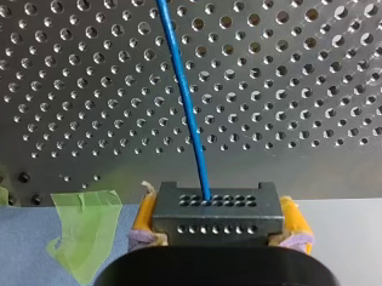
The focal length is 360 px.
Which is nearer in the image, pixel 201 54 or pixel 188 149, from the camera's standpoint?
pixel 201 54

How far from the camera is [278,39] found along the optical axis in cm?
26.8

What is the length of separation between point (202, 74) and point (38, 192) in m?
0.218

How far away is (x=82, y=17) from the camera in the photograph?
0.906ft

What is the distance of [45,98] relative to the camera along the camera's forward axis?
0.320 meters

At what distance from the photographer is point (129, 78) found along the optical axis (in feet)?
0.997

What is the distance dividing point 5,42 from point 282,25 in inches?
8.34

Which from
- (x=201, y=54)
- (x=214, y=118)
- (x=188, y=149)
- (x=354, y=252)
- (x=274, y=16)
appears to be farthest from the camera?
(x=354, y=252)

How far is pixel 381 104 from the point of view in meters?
0.288

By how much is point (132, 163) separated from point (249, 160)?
11.1 centimetres

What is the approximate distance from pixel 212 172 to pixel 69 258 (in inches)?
6.40

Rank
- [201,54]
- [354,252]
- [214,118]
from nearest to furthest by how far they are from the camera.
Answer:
1. [201,54]
2. [214,118]
3. [354,252]

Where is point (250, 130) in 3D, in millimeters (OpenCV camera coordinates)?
(52, -11, 315)

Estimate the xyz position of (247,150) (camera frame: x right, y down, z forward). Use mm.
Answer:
(52, 7, 329)

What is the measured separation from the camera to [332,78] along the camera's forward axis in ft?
0.918

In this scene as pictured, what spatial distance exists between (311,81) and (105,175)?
21.1cm

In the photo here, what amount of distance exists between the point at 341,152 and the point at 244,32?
0.140 metres

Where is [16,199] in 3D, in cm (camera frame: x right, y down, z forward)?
(-18.2, 5.9, 39.4)

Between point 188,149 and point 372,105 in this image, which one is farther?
point 188,149

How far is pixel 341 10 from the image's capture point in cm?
25.1

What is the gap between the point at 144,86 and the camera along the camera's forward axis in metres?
0.303

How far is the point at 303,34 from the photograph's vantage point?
264 mm

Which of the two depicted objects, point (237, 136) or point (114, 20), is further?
point (237, 136)
